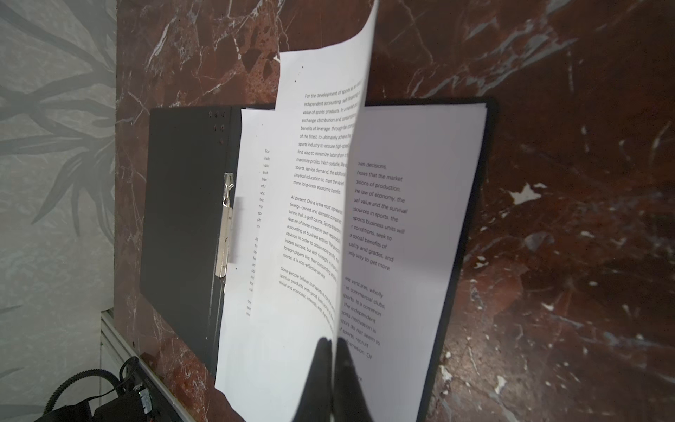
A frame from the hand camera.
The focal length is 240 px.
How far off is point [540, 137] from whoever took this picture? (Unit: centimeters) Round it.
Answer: 12 centimeters.
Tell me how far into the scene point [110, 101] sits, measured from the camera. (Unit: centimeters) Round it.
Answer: 57 centimeters.
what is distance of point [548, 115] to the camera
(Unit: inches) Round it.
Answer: 5 inches.
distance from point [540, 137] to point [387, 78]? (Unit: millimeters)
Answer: 97 millimeters.
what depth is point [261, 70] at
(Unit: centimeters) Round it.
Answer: 24 centimeters.
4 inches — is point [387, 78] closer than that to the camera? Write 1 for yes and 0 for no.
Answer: 0
